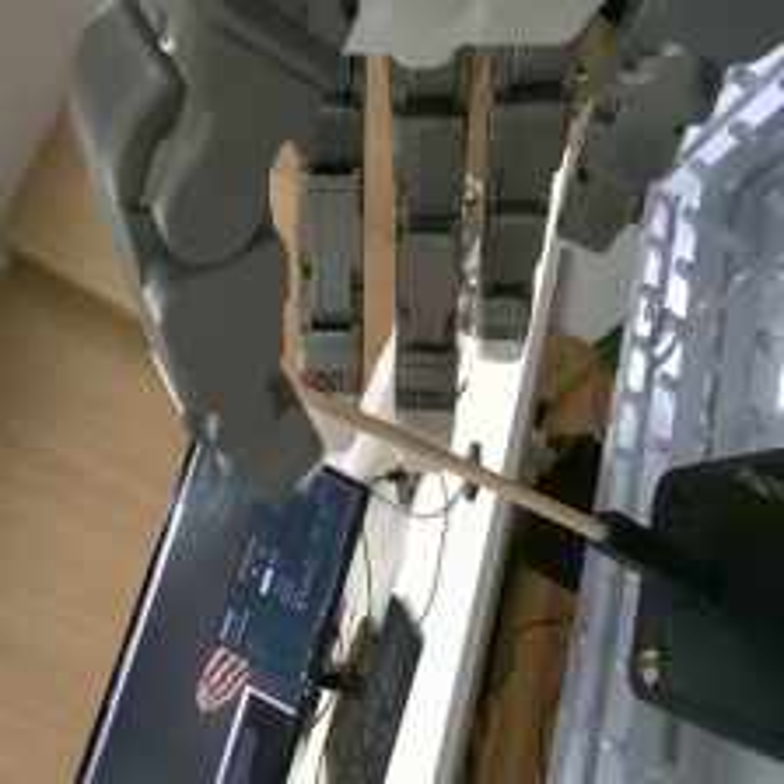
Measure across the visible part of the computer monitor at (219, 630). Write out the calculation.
Real size ~ 32.8 cm
Opposite edges: (138, 602), (320, 665)
Apparent size = sqrt((320 - 138)**2 + (665 - 602)**2) = 193 px
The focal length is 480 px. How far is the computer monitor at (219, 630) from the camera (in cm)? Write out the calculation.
Depth = focal length * real size / apparent size = 480 * 32.8 / 193 = 81.6 cm
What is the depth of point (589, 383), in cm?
184.9
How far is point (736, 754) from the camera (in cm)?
15.1
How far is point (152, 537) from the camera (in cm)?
245.3
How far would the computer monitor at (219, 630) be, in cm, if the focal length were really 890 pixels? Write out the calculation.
Depth = focal length * real size / apparent size = 890 * 32.8 / 193 = 151.3 cm
